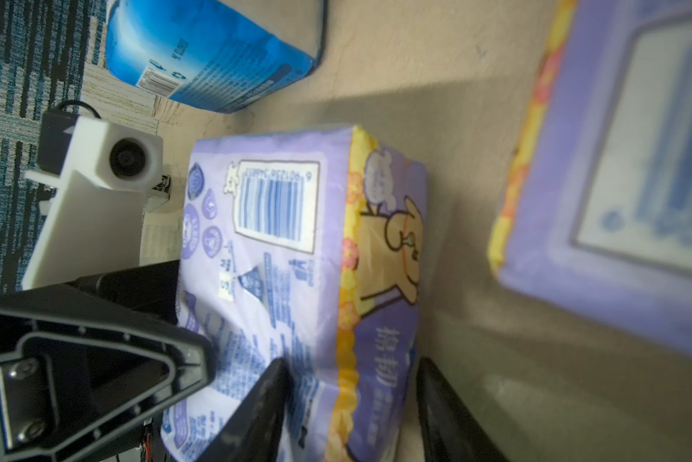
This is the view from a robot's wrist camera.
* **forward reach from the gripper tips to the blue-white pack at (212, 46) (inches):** 3.9
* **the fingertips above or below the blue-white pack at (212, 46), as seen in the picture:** below
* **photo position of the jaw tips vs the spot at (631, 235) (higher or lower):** lower
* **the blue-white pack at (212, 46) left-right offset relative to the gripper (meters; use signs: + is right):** -0.074
